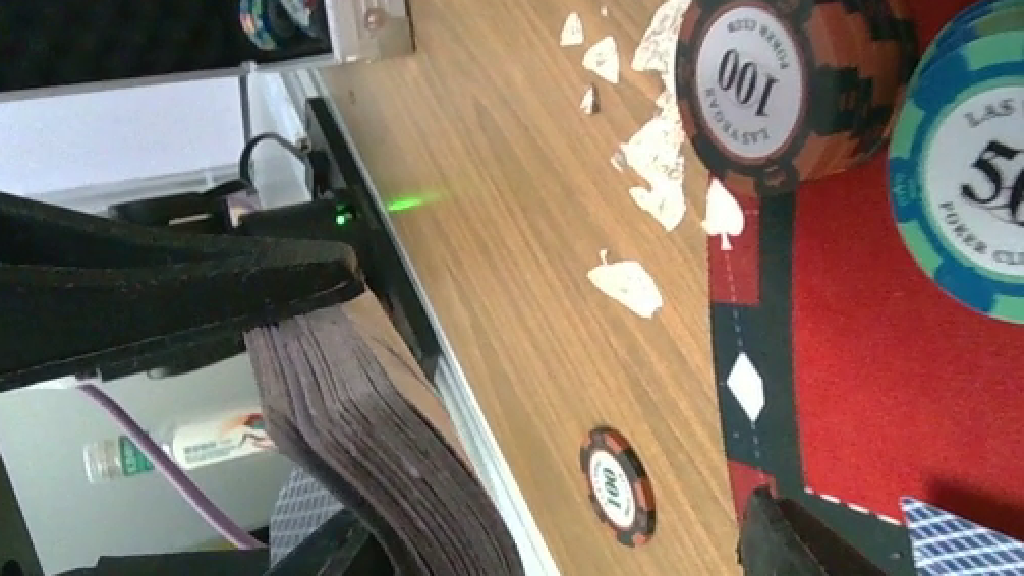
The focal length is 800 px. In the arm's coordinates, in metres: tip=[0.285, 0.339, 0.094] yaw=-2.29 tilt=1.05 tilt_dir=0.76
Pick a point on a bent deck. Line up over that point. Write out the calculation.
Bent deck: at (412, 552)
Where the gripper would land: (571, 543)
Offset right in the image ~ -0.002 m
Offset up in the image ~ 0.006 m
Image right, in the arm's axes = (cos(yaw), sin(yaw)) = (cos(-2.29), sin(-2.29)) = (-0.659, -0.752)
Image up, in the arm's axes = (-sin(yaw), cos(yaw)) = (0.752, -0.659)
Move = offset right * image right + offset up * image up = -0.002 * (-0.659, -0.752) + 0.006 * (0.752, -0.659) = (0.006, -0.002) m
New position = tip + move = (0.285, 0.339) + (0.006, -0.002) = (0.291, 0.337) m
Distance to move = sqrt(0.006**2 + (-0.002)**2) = 0.006 m
Lined up before the move (within 0.02 m)? 0.006 < 0.02, so yes
